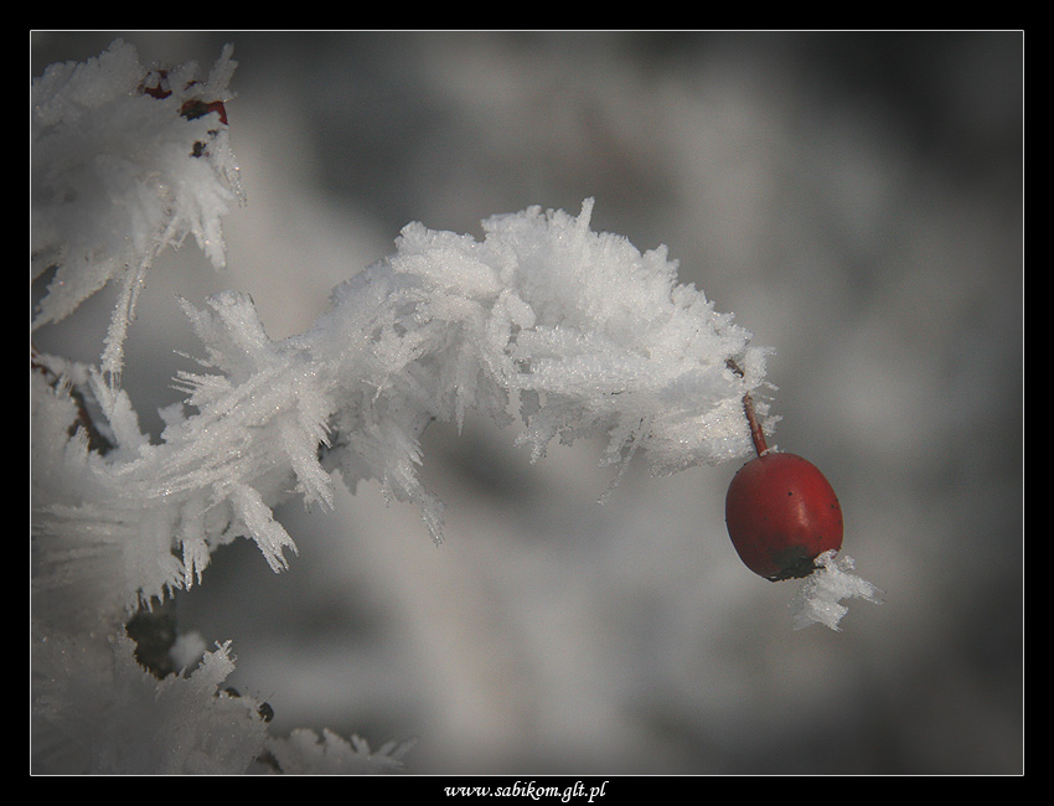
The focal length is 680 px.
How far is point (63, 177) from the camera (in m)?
0.05
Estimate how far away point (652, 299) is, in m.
0.06
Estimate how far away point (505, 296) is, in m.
0.06
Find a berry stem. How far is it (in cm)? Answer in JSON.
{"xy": [750, 416], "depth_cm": 5.6}
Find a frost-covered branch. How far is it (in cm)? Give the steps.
Pixel: (309, 394)
Opposite edges: (36, 450), (724, 314)
Size in pixels = √((724 − 36)² + (450 − 314)²) = 701 px
Actual size ≈ 5.9 cm
Depth = focal length × actual size ÷ size in pixels = 680 × 5.9 ÷ 701 = 5.7 cm
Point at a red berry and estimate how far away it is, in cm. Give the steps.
Pixel: (781, 516)
Opposite edges: (766, 453), (796, 577)
Size in pixels = √((796 − 766)² + (577 − 453)²) = 128 px
Actual size ≈ 1.0 cm
Depth = focal length × actual size ÷ size in pixels = 680 × 1.0 ÷ 128 = 5.3 cm
